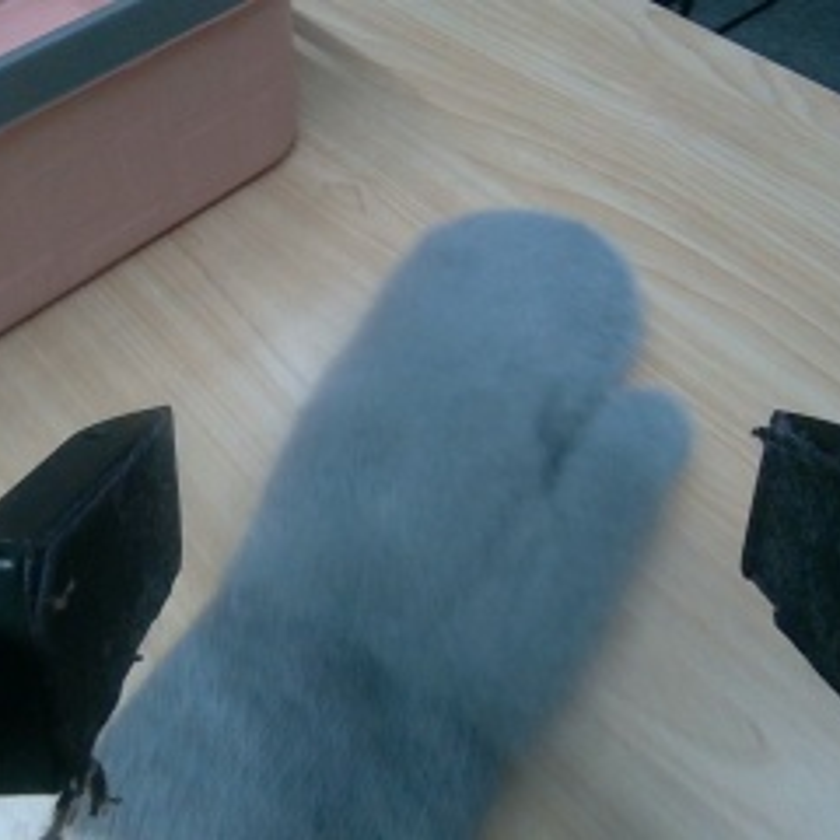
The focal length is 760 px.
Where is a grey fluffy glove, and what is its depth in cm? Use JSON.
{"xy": [365, 677], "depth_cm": 17.3}
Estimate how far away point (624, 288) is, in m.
0.241
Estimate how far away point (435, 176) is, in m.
0.299
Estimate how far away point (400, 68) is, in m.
0.334
